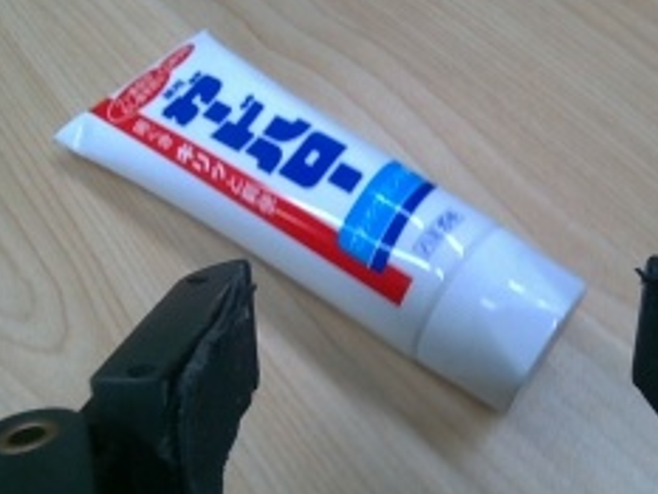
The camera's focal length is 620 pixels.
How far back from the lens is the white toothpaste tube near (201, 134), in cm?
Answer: 16.8
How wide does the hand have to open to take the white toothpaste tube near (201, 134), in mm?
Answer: 39
